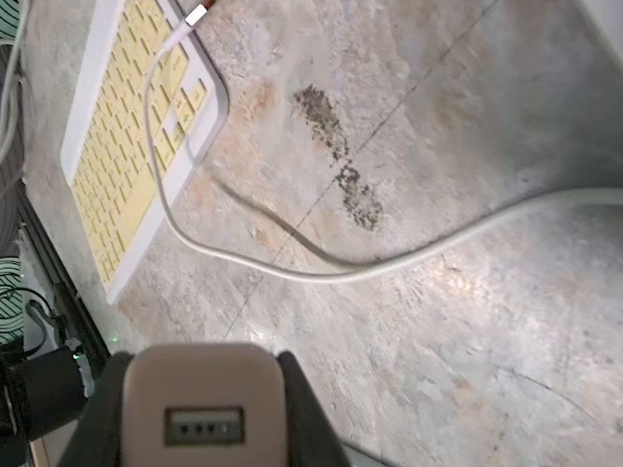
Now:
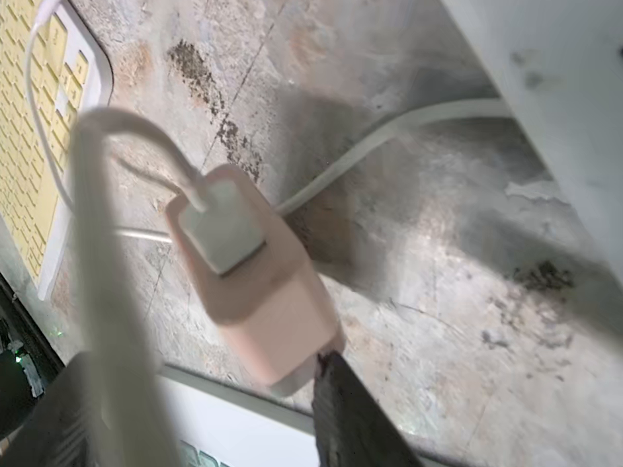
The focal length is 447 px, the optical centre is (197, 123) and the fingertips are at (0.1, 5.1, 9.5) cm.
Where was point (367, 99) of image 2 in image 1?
[513, 171]
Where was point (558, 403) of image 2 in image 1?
out of view
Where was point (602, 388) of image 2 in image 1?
out of view
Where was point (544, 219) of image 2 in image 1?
out of view
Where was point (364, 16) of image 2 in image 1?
[520, 93]
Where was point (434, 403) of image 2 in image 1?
out of view
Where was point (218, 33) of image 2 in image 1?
[353, 85]
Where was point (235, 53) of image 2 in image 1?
[369, 106]
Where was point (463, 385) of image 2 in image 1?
out of view
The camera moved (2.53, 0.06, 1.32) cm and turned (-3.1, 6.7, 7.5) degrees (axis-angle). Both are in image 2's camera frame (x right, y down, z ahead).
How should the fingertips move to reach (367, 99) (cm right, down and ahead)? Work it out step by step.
Same point in image 1: (513, 171)
Lens distortion: small
With the camera's turn undone = (513, 171) rotated by (3.1, -6.7, -7.5) degrees = (442, 109)
Disparity in x = 442 − 367 = 75 px
Pixels from centre = 442 − 197 = 245 px
Depth = (focal length × move right − pixels from centre × move ahead) ÷ disparity = (447 × 2.53 − 245 × 1.32) ÷ 75 = (1130.91 − 323.4) ÷ 75 = 807.51 ÷ 75 = 10.8 cm
Right of the camera = (x − centre x) × depth ÷ focal length = (367 − 197) × 10.8 ÷ 447 = 4.1 cm
Down from the camera = (y − centre y) × depth ÷ focal length = (99 − 123) × 10.8 ÷ 447 = -0.6 cm
Offset = (right, down, depth) − fingertips = (4.1, -0.6, 10.8) − (0.1, 5.1, 9.5) = (4.0, -5.7, 1.3) cm
Is that point where the fingertips would close? no
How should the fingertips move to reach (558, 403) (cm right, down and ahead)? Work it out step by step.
Same point in image 1: out of view, so can't triangulate
Estimated depth ≈ 9.6 cm
Right of the camera ≈ 7.8 cm
Down from the camera ≈ 5.6 cm
Offset = (right, down, depth) − fingertips = (7.8, 5.6, 9.6) − (0.1, 5.1, 9.5) = (7.7, 0.5, 0.1) cm
Is that point where the fingertips would close? no
